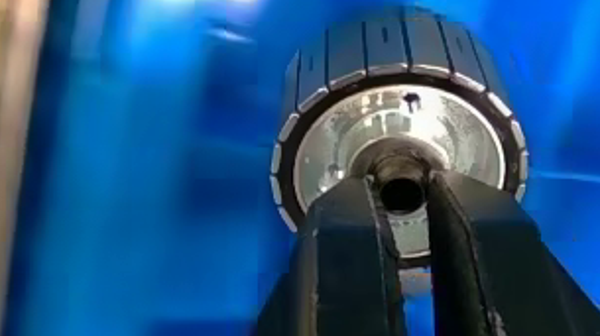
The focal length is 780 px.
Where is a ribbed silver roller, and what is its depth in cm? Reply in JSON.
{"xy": [396, 97], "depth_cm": 11.1}
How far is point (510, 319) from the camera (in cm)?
6.9
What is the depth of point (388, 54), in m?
0.11
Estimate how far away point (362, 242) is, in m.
0.08
